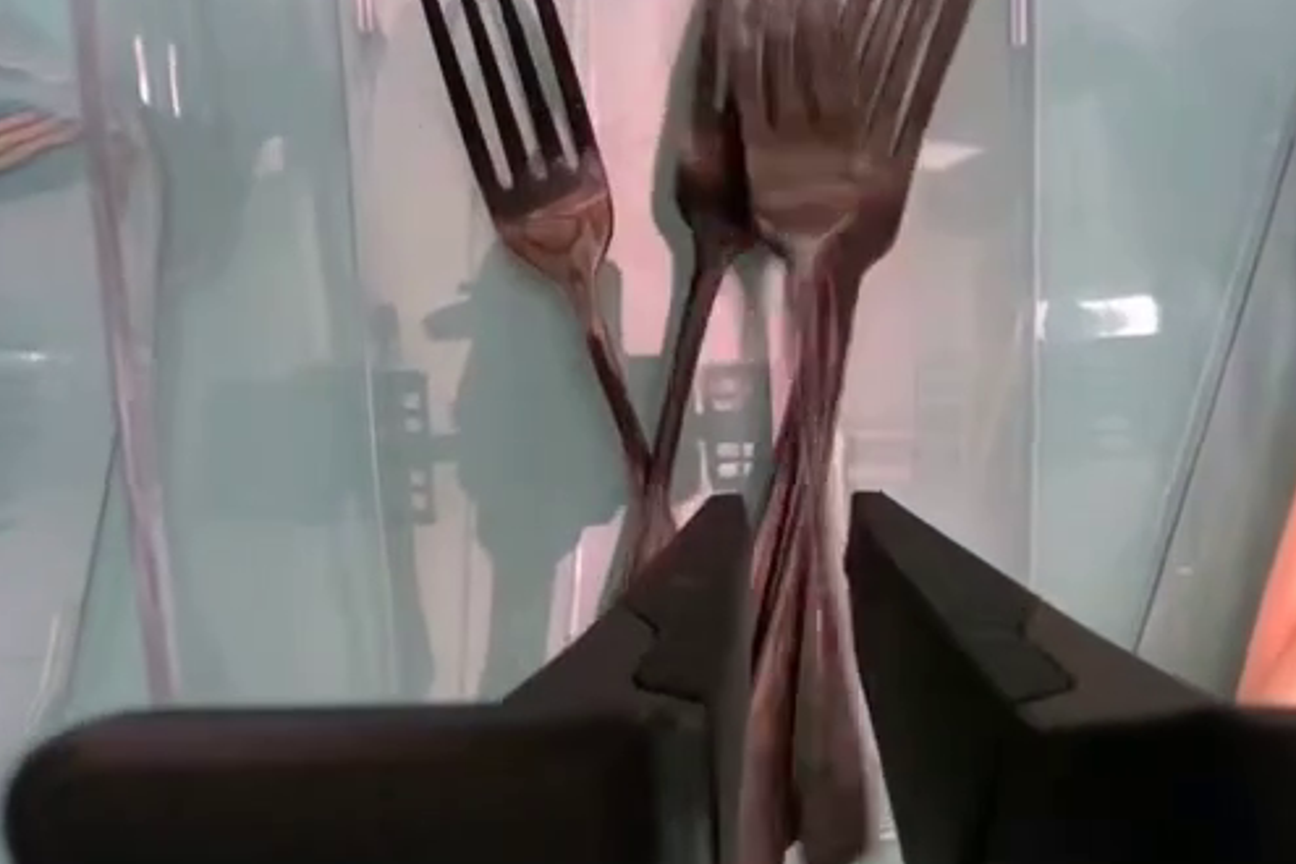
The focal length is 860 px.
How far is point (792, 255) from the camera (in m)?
0.170
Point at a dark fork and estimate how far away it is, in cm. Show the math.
Location: (551, 205)
Edges: (495, 228), (608, 195)
Size in the image = √((608 - 495)² + (228 - 195)²) = 118 px
Physical size ≈ 2.4 cm
Depth = focal length · physical size / size in the image = 860 · 2.4 / 118 = 17.5 cm
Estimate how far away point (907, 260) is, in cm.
19.5
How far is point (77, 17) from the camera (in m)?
0.159
